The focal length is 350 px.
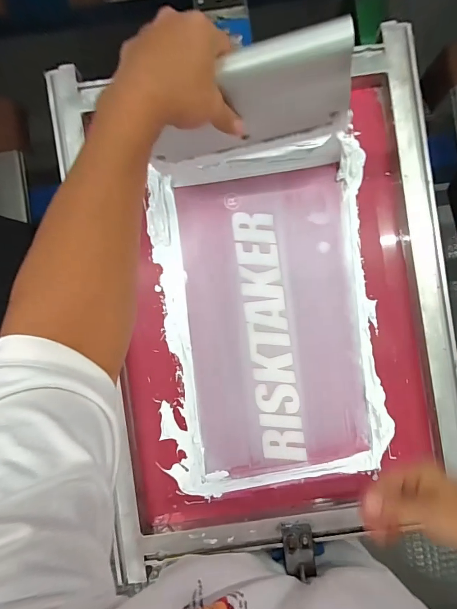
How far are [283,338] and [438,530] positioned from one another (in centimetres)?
27.4

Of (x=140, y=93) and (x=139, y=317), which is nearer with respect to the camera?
(x=140, y=93)

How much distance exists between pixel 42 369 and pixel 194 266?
0.294m

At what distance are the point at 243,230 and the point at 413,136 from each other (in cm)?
25.0

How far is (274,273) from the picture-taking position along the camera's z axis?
1.618 ft

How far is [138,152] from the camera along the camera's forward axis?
29.6 centimetres

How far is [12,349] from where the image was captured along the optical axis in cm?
24.6

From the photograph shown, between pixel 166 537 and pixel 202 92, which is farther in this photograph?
pixel 166 537

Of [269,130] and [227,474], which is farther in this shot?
[227,474]

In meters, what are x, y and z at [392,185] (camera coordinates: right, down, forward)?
(0.230, -0.160, 0.490)

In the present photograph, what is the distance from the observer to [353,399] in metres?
0.463

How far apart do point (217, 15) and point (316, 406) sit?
0.562m

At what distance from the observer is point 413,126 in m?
0.465

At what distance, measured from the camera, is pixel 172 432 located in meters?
0.478

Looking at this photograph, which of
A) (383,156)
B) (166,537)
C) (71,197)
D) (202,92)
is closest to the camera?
(71,197)

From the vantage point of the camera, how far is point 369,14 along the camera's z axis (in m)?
0.652

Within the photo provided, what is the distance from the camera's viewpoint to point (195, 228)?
0.508 meters

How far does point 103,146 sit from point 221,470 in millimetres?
400

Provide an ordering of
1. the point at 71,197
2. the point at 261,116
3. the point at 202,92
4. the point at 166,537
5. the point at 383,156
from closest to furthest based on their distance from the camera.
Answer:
1. the point at 71,197
2. the point at 202,92
3. the point at 261,116
4. the point at 166,537
5. the point at 383,156

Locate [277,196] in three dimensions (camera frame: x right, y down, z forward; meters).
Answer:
(0.071, -0.145, 0.506)

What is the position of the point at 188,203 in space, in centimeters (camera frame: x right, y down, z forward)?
(-5.1, -13.3, 50.9)

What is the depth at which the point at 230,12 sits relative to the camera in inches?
21.45

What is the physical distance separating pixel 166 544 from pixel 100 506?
31.4 cm
